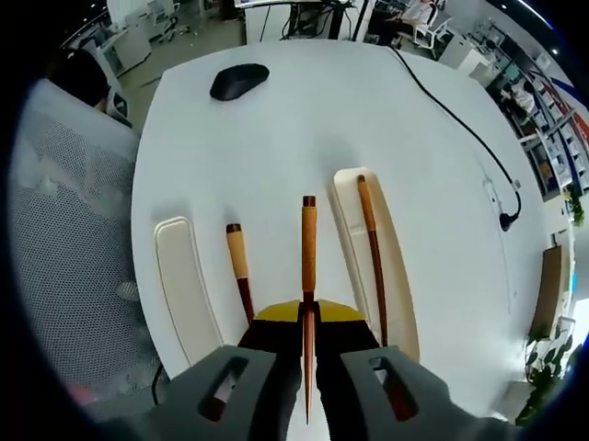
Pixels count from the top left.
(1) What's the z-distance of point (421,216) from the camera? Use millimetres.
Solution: 218
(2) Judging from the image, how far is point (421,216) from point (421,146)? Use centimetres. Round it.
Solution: 12
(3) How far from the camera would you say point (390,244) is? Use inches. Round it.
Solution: 7
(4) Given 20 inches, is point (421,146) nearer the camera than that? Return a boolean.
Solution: True
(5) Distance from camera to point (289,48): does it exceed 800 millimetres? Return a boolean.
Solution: False
